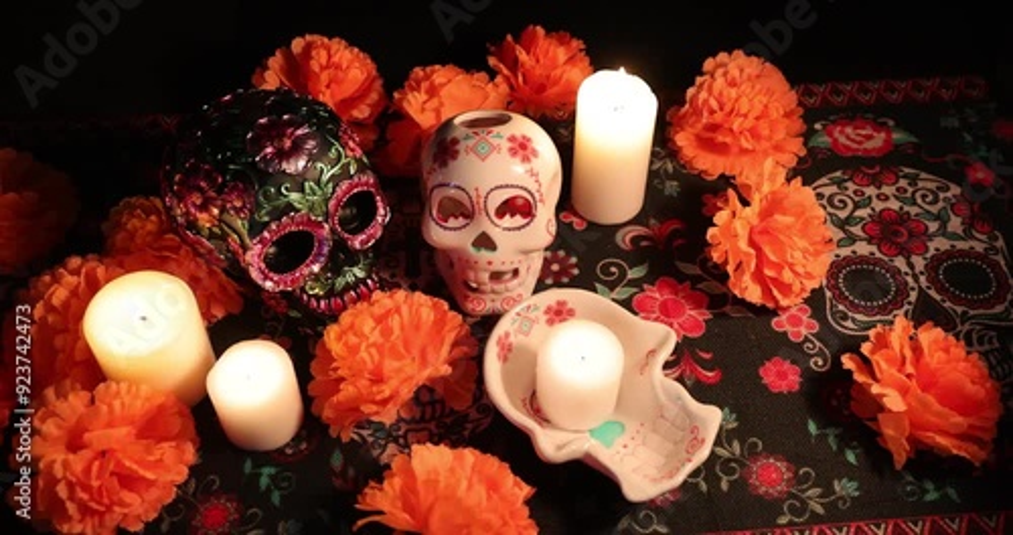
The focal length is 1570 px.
Operator: What's the minimum gripper opening that fits around the black decorated skull seen at <278, 197>? [cm]
Robot: roughly 11.5 cm
Operator: How far would I have to move to get from the white ceramic bowl seen at <641, 406> to the white pillar candle seen at <612, 146> in a straight line? [cm]
Robot: roughly 18.4 cm
Operator: What does the white ceramic bowl measure across? [cm]
Robot: roughly 11.0 cm
